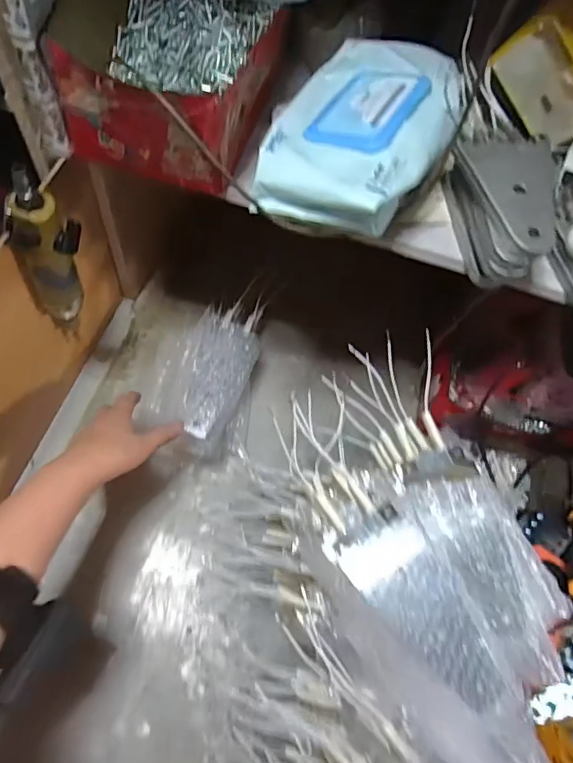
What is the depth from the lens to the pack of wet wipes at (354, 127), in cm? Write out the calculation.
Edge pixels: (422, 45), (300, 222)
Real size parallel to the image plane ≈ 15.9 cm
Apparent size = √((422 − 300)² + (222 − 45)²) = 215 px
Focal length ≈ 500 px
Distance = focal length × real size ÷ apparent size = 500 × 15.9 ÷ 215 = 37.0 cm
